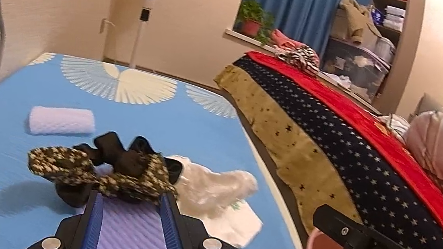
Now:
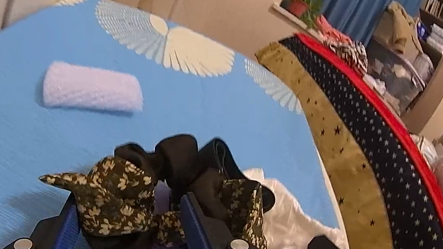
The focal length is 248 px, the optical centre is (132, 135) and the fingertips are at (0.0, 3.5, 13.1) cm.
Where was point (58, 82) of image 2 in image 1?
[38, 118]
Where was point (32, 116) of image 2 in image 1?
[24, 140]
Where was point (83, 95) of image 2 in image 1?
[55, 124]
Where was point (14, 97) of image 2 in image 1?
[10, 130]
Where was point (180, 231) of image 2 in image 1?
[115, 192]
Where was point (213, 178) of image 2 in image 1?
[131, 154]
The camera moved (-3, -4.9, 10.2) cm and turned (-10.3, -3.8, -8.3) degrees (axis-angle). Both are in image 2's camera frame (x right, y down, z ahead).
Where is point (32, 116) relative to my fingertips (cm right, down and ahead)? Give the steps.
In image 1: (24, 140)
Lens distortion: small
With the camera's turn undone = (24, 140) rotated by (10.3, 3.8, 8.3) degrees = (45, 81)
Disparity in y = 81 − 116 = -35 px
Pixels from centre = 81 − 135 = -54 px
Depth = (focal length × move down − pixels from centre × move ahead) ÷ disparity = (248 × (-4.9) − (-54) × 10.2) ÷ (-35) = (-1215.2 − (-550.8)) ÷ (-35) = -664.4 ÷ (-35) = 19.0 cm
Right of the camera ≈ -8.2 cm
Down from the camera ≈ -1.6 cm
Offset = (right, down, depth) − fingertips = (-8.2, -1.6, 19.0) − (0.0, 3.5, 13.1) = (-8.2, -5.1, 5.9) cm
Would closing now pinch that exact spot? no
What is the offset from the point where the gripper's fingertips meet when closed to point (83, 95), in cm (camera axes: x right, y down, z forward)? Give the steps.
In image 1: (55, 124)
Lens distortion: small
With the camera's turn undone = (55, 124) rotated by (10.3, 3.8, 8.3) degrees = (76, 69)
Disparity in y = 69 − 95 = -26 px
Pixels from centre = 69 − 135 = -66 px
Depth = (focal length × move down − pixels from centre × move ahead) ÷ disparity = (248 × (-4.9) − (-66) × 10.2) ÷ (-26) = (-1215.2 − (-673.2)) ÷ (-26) = -542 ÷ (-26) = 20.8 cm
Right of the camera ≈ -4.3 cm
Down from the camera ≈ -3.5 cm
Offset = (right, down, depth) − fingertips = (-4.3, -3.5, 20.8) − (0.0, 3.5, 13.1) = (-4.3, -7.0, 7.7) cm
Would closing now pinch that exact spot? no
